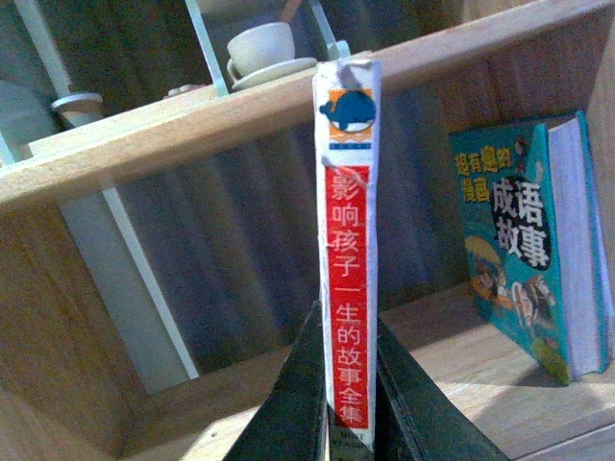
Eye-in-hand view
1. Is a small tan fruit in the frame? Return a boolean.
False
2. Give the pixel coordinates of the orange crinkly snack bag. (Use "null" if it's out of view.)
null
3. What's the range from the camera to the white paperback book located at (348, 241)? (Use "null" if it's out of view.)
Around 2.5 inches.
